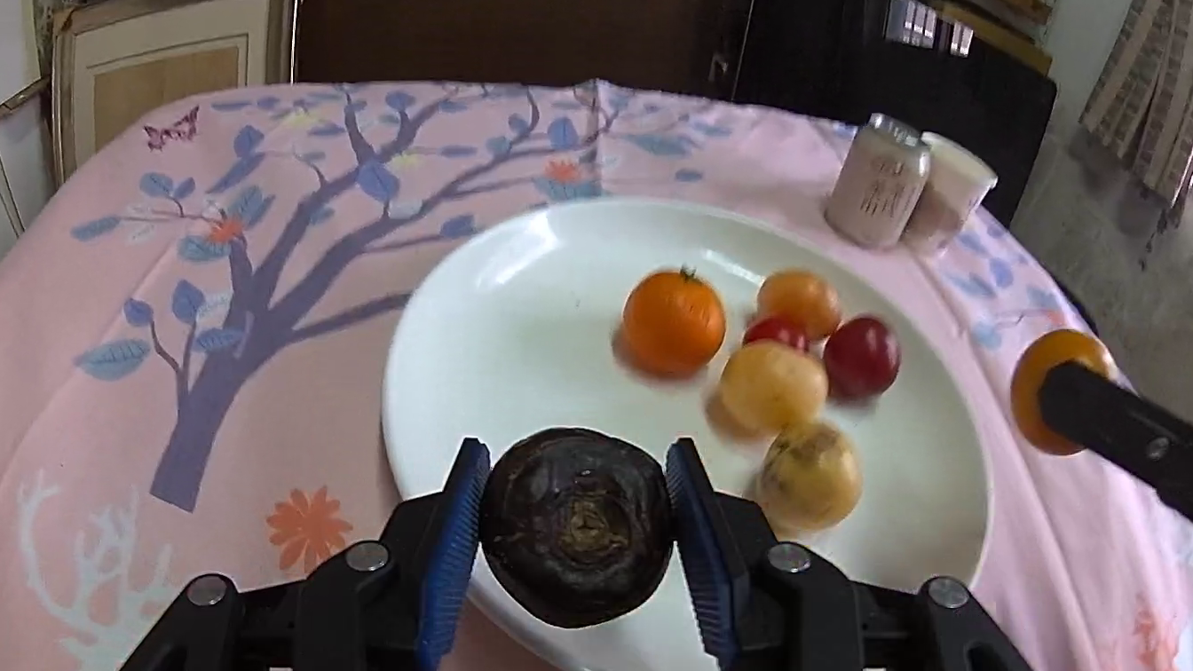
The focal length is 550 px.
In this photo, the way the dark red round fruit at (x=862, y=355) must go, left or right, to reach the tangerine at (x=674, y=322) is left.
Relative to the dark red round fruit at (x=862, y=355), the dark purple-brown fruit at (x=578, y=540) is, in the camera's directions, 5.1 inches left, 1.0 inches down and 5.0 inches back.
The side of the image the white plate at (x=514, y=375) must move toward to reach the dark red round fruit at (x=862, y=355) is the right.
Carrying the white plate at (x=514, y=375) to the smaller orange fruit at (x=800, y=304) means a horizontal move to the right in the frame.
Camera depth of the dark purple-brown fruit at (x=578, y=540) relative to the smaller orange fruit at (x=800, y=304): closer.
